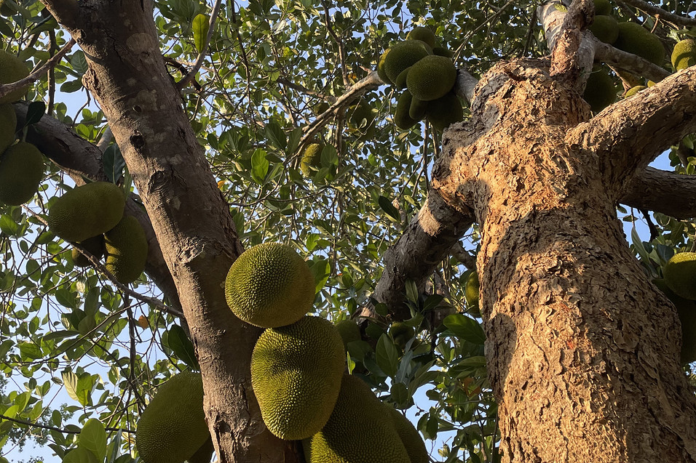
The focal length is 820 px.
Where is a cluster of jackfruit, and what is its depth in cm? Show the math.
Location: (421, 81)
Edge pixels: (408, 34), (439, 134)
Size in pixels = sqrt((439 - 408)^2 + (134 - 34)^2) = 105 px
True size: about 45.5 cm
Distance = focal length * true size / size in pixels = 820 * 45.5 / 105 = 355.3 cm
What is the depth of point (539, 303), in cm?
177.6
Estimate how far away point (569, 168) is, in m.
2.087
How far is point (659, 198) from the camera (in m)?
2.398
